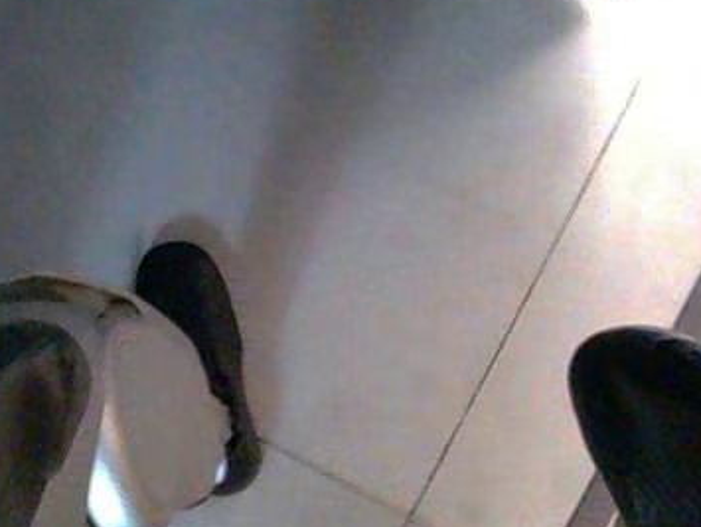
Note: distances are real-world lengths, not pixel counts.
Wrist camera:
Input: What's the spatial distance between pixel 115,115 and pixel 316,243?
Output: Approximately 185 millimetres.
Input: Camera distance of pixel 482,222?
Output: Approximately 635 millimetres.
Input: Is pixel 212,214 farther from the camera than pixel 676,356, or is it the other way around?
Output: Pixel 212,214.
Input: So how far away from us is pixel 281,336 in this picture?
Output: Approximately 631 millimetres.
